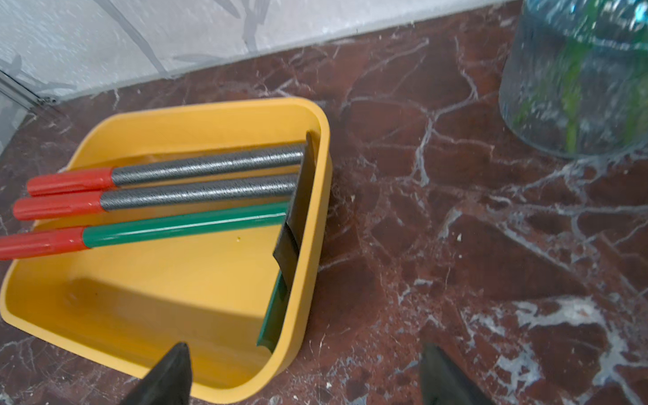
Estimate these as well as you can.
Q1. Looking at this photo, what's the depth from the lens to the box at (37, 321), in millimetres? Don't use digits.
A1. two hundred ninety-two millimetres

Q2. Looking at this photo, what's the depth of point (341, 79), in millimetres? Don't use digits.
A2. three hundred ninety millimetres

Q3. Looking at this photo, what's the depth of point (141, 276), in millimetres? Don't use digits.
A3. three hundred forty-nine millimetres

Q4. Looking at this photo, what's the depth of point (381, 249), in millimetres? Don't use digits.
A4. two hundred eighty-nine millimetres

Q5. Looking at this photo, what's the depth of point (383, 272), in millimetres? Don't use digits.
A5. two hundred eighty millimetres

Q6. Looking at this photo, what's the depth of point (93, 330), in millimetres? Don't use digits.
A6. three hundred thirteen millimetres

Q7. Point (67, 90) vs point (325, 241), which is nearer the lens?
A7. point (325, 241)

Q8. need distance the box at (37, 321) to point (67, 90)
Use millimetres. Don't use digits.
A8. five hundred seventy-one millimetres

